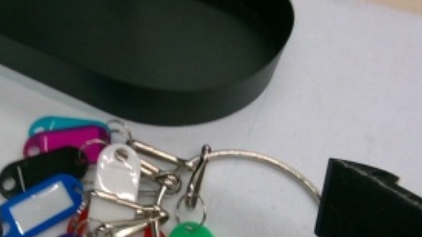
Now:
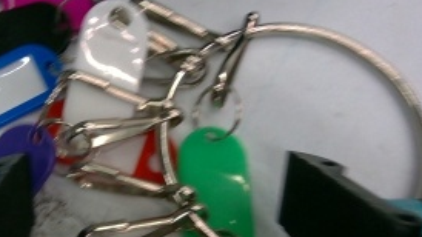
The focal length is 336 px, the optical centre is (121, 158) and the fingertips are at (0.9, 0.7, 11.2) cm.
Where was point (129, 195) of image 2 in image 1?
out of view
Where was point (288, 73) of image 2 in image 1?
[235, 182]
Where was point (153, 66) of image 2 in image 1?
[145, 184]
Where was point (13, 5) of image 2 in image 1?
[46, 149]
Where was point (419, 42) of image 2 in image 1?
[315, 157]
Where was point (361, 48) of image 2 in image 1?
[280, 162]
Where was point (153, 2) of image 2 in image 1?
[140, 142]
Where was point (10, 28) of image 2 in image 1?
[45, 164]
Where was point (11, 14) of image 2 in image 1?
[46, 155]
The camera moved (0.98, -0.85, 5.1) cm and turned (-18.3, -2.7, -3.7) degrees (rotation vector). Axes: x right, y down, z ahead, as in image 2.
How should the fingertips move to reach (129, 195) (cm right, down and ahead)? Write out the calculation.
Same point in image 1: out of view, so can't triangulate
Depth ≈ 10.8 cm
Right of the camera = (x - centre x) * depth / focal length = (129 - 121) * 10.8 / 336 = 0.3 cm
Down from the camera = (y - centre y) * depth / focal length = (195 - 158) * 10.8 / 336 = 1.2 cm
Offset = (right, down, depth) - fingertips = (0.3, 1.2, 10.8) - (0.9, 0.7, 11.2) = (-0.6, 0.5, -0.4) cm
Between the fingers? yes
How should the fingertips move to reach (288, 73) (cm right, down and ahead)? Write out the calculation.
Same point in image 1: (235, 182)
Lens distortion: small
Without the rotation = (235, 182) rotated by (18.3, 2.7, 3.7) degrees = (258, 81)
Shift in x = 258 - 288 = -30 px
Pixels from centre = 258 - 121 = 137 px
Depth = (focal length * move right - pixels from centre * move ahead) / shift = (336 * 0.98 - 137 * 5.1) / (-30) = (329.28 - 698.7) / (-30) = -369.42 / (-30) = 12.3 cm
Right of the camera = (x - centre x) * depth / focal length = (288 - 121) * 12.3 / 336 = 6.1 cm
Down from the camera = (y - centre y) * depth / focal length = (73 - 158) * 12.3 / 336 = -3.1 cm
Offset = (right, down, depth) - fingertips = (6.1, -3.1, 12.3) - (0.9, 0.7, 11.2) = (5.2, -3.8, 1.1) cm
Between the fingers? no
